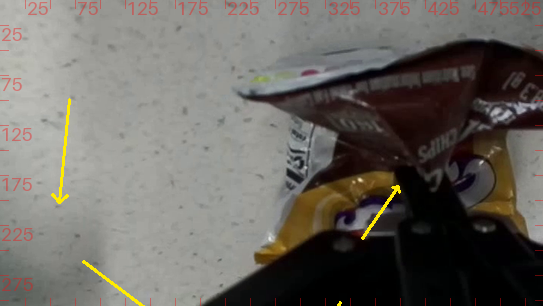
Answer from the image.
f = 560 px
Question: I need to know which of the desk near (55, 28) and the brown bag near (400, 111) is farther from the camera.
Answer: the desk

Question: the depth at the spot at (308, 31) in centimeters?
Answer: 18.5 centimeters

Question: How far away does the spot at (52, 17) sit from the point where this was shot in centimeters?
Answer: 17.4 centimeters

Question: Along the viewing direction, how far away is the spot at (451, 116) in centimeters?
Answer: 13.8 centimeters

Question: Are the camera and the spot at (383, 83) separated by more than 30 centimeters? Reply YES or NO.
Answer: NO

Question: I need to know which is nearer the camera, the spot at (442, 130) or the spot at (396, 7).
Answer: the spot at (442, 130)

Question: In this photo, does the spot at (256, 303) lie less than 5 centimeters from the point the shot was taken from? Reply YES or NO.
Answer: NO

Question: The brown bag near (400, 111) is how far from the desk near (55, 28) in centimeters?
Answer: 10.8 centimeters

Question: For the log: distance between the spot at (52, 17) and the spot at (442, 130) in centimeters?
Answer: 11.9 centimeters

